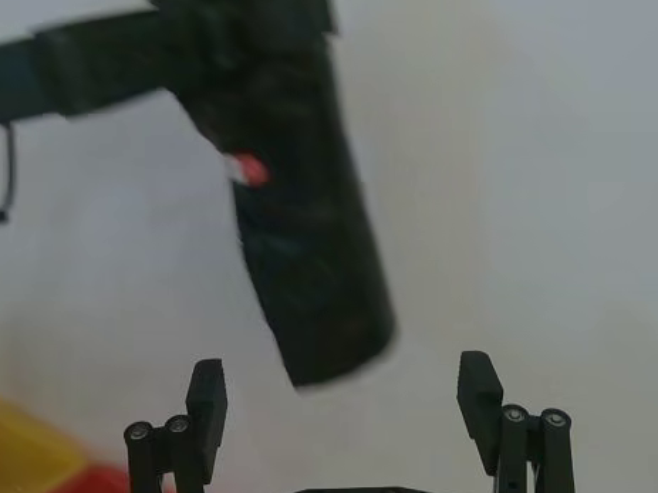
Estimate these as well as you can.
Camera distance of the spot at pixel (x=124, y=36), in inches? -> About 6 in from the camera.
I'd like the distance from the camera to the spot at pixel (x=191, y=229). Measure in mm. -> Roughly 363 mm from the viewpoint.
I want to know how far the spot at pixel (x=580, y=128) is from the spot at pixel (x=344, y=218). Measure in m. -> Approximately 0.13 m.
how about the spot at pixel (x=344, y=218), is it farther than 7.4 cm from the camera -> Yes.
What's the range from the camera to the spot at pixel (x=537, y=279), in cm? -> The spot at pixel (x=537, y=279) sits about 27 cm away.
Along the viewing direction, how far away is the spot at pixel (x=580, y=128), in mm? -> That's 244 mm.
